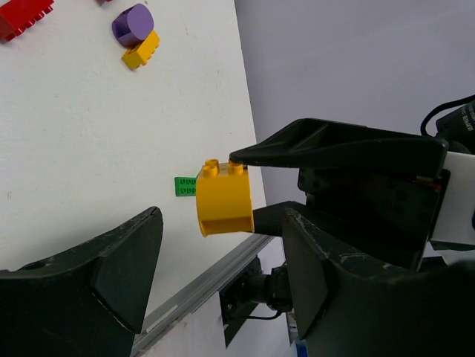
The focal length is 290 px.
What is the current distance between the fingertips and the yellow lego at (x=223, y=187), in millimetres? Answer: I estimate 25 mm.
